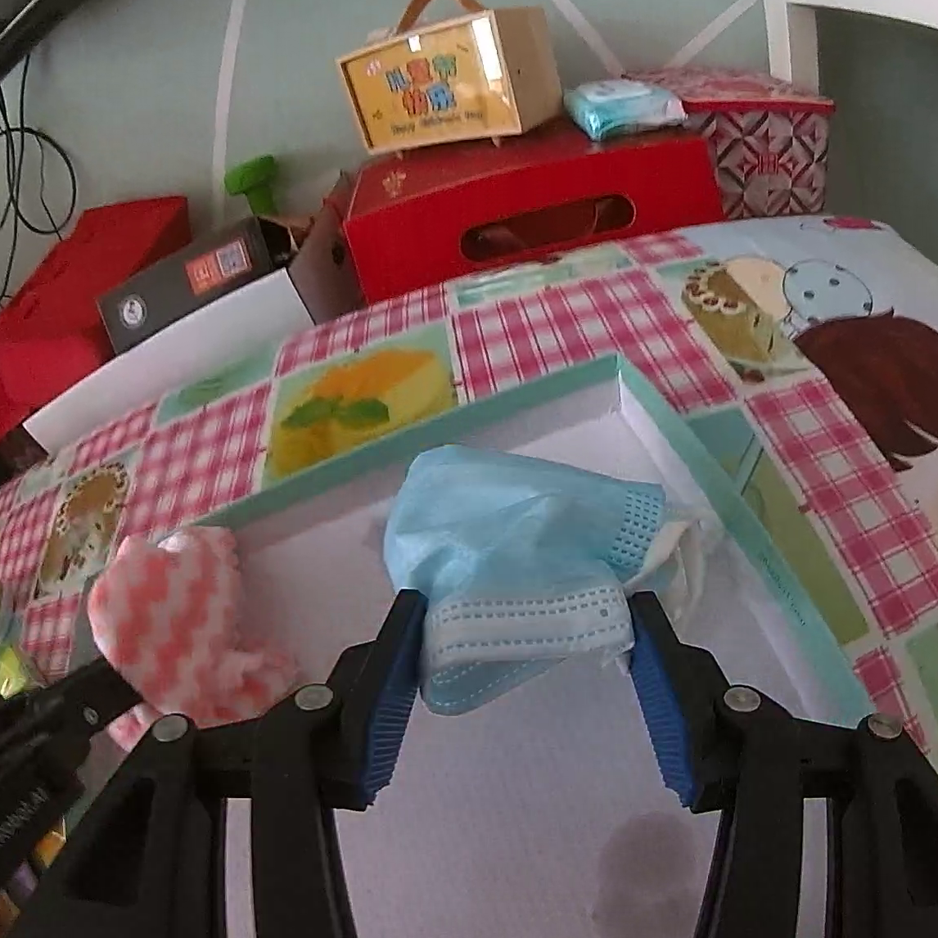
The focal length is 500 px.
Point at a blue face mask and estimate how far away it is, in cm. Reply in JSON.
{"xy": [520, 552], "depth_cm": 11.5}
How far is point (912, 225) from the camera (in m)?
0.663
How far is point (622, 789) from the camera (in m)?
0.123
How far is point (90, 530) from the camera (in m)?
0.256
